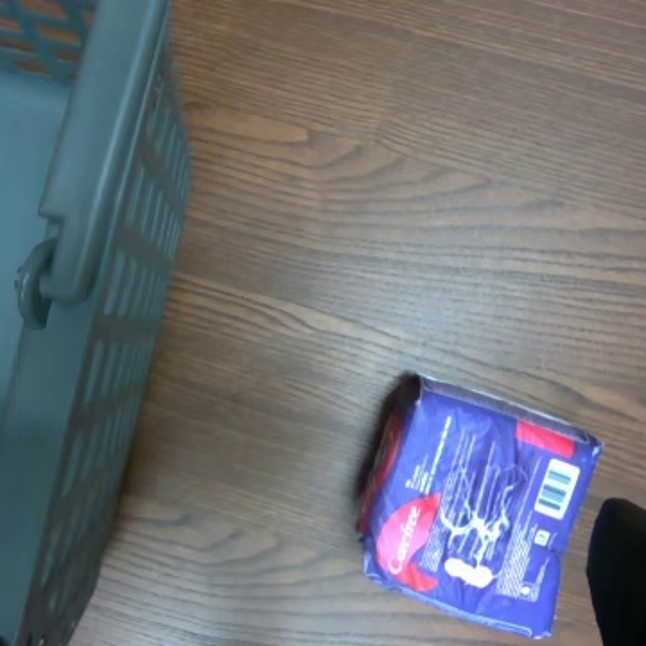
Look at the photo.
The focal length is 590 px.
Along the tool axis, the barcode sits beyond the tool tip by 202 millimetres.
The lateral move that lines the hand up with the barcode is 172 millimetres right.
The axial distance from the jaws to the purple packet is 205 millimetres.
